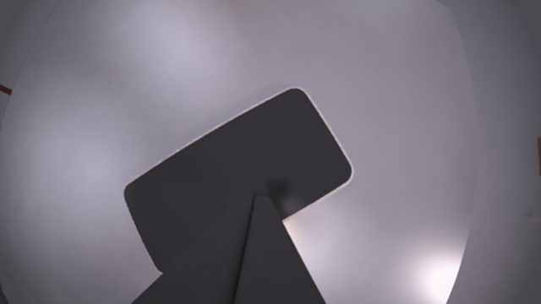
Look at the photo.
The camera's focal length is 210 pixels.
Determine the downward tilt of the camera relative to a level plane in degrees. 80
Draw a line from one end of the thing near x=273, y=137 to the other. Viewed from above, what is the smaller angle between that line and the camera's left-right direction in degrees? 29
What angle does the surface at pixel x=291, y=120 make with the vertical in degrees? 90
